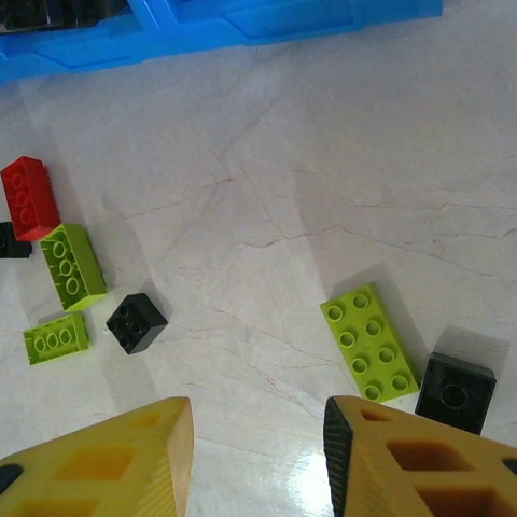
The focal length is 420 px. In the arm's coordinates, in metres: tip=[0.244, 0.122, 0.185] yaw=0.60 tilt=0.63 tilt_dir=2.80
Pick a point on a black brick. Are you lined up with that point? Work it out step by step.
Black brick: pixel (455, 392)
Where the gripper would land, going straight down: (369, 332)
Gap right in the image ≈ 0.043 m
Gap up in the image ≈ -0.029 m
Image right, in the arm's axes = (cos(yaw), sin(yaw)) = (cos(0.60), sin(0.60)) = (0.825, 0.565)
Image up, in the arm's axes = (-sin(yaw), cos(yaw)) = (-0.565, 0.825)
Move = gap right × image right + gap up × image up = 0.043 × (0.825, 0.565) + (-0.029) × (-0.565, 0.825) = (0.052, 0.000) m
Target = tip + move = (0.244, 0.122) + (0.052, 0.000) = (0.296, 0.122) m
Distance to move = √(0.052² + 0.000²) = 0.052 m
Lined up (within 0.02 m)? 0.052 ≥ 0.02, so no
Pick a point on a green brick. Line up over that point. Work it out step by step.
Green brick: pixel (369, 341)
Where the gripper would land, going straight down: (369, 332)
Gap right in the image ≈ 0.000 m
Gap up in the image ≈ -0.006 m
Image right, in the arm's axes = (cos(yaw), sin(yaw)) = (cos(0.60), sin(0.60)) = (0.825, 0.565)
Image up, in the arm's axes = (-sin(yaw), cos(yaw)) = (-0.565, 0.825)
Move = gap right × image right + gap up × image up = 0.000 × (0.825, 0.565) + (-0.006) × (-0.565, 0.825) = (0.003, -0.005) m
Target = tip + move = (0.244, 0.122) + (0.003, -0.005) = (0.247, 0.117) m
Distance to move = √(0.003² + (-0.005)²) = 0.006 m
Already lined up (within 0.02 m)? 0.006 < 0.02, so yes
